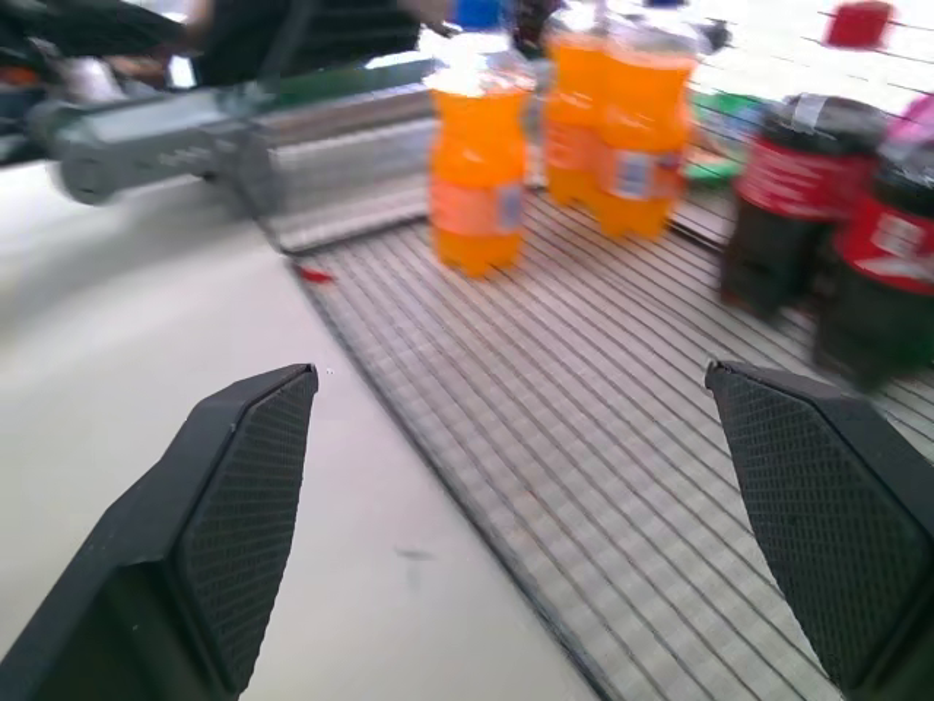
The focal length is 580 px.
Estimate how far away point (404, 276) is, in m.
0.406
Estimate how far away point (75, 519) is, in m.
0.252
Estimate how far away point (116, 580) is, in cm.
5.4
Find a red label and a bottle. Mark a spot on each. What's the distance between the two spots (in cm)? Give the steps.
Red label: at (886, 241), depth ≈ 24.4 cm
Bottle: at (482, 83), depth ≈ 31.4 cm
Difference across the image ≈ 19.7 cm
Depth difference = 31.4 − 24.4 = 7.0 cm
Straight-line distance = √(difference across the image² + depth difference²) = √(19.7² + 7.0²) = 20.9 cm
